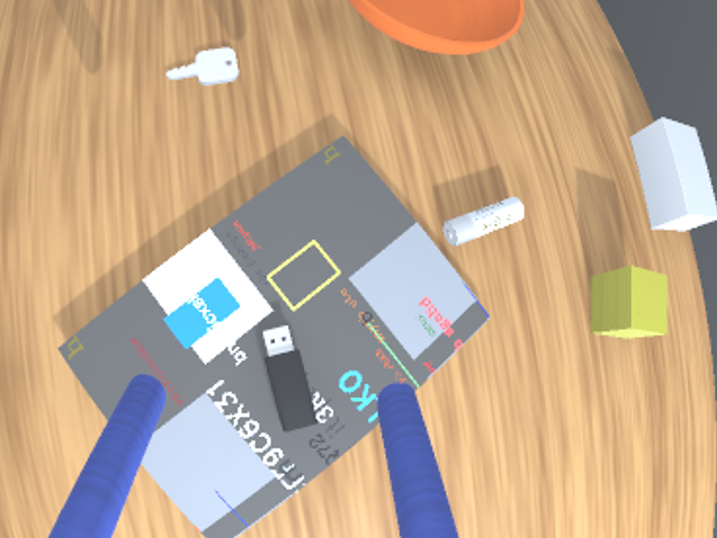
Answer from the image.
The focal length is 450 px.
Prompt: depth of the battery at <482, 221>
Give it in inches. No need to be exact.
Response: The camera is 10 in from the battery at <482, 221>.

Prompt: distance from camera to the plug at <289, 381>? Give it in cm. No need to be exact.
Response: Its depth is about 20 cm.

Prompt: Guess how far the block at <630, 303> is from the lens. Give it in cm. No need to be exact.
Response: Roughly 23 cm.

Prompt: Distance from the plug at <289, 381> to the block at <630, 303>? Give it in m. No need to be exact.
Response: Just about 0.20 m.

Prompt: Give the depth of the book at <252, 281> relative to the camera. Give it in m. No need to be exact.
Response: It's 0.21 m away.

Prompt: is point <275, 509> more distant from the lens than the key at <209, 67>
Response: no

